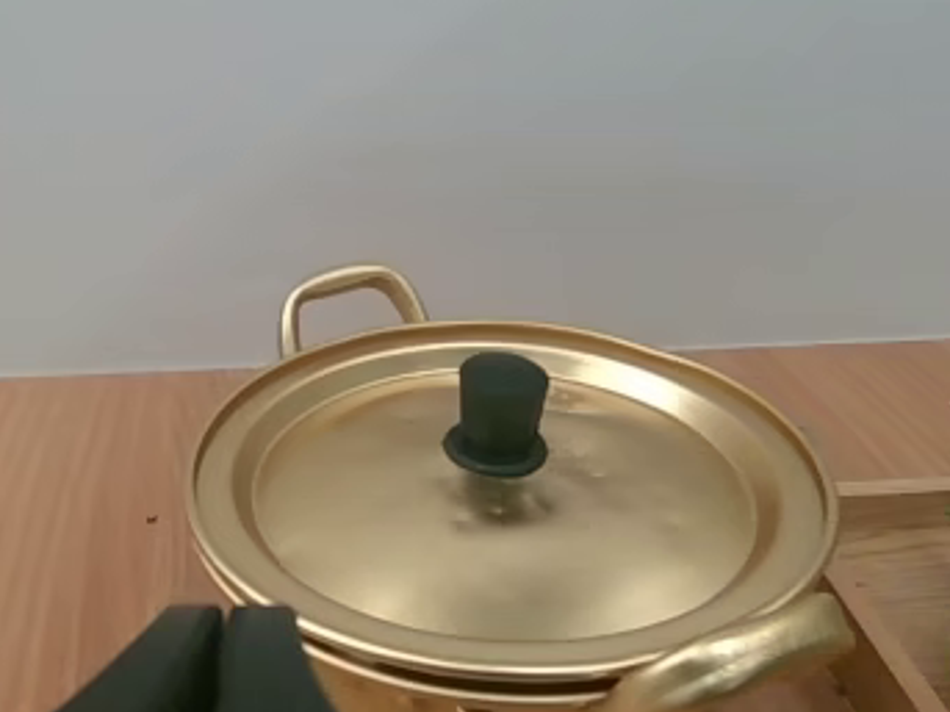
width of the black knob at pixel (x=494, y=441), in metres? About 0.021 metres, judging by the image.
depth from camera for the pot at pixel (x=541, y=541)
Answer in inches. That's 10.3 inches.
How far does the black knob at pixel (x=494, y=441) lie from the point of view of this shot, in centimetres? About 28.4 centimetres from the camera.
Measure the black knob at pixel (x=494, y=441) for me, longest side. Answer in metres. I'd put the black knob at pixel (x=494, y=441) at 0.032 metres.
